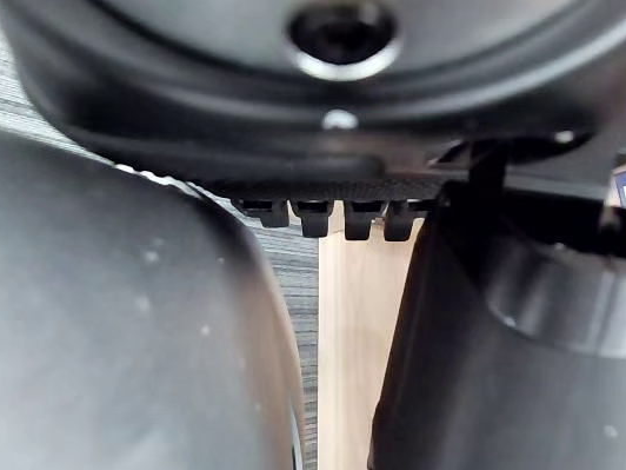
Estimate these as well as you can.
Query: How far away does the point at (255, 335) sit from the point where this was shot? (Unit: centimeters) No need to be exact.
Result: ~7 centimeters
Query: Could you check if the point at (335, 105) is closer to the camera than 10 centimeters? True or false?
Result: True
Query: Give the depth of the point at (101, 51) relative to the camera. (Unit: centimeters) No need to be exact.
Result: ~5 centimeters
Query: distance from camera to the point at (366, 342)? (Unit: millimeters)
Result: ~656 millimeters
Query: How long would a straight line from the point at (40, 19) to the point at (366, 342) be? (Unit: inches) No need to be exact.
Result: ~26 inches
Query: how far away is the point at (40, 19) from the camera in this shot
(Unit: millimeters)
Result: ~48 millimeters
